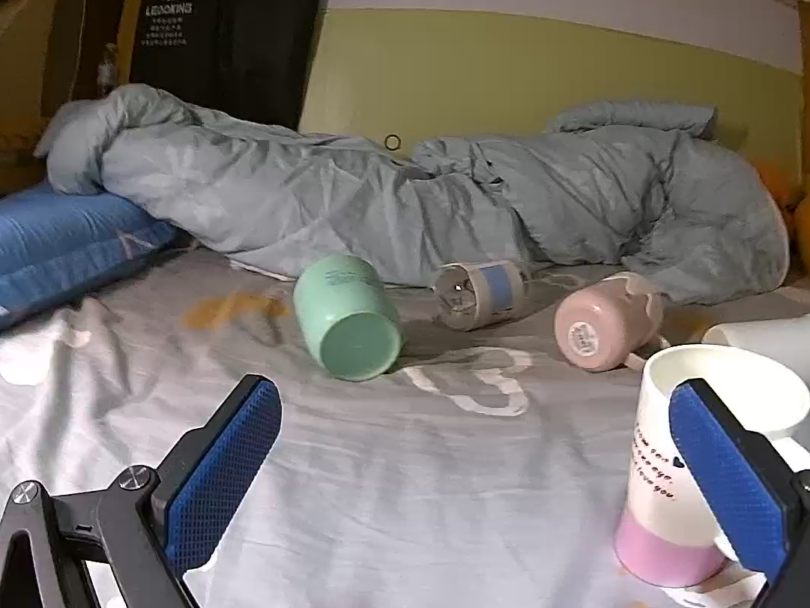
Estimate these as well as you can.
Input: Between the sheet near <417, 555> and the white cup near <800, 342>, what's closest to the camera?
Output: The sheet.
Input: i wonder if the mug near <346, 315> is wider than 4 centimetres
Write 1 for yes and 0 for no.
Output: 1
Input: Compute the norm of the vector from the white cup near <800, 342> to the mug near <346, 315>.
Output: About 37.4 centimetres.
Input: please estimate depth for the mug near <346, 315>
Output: About 35.1 centimetres.
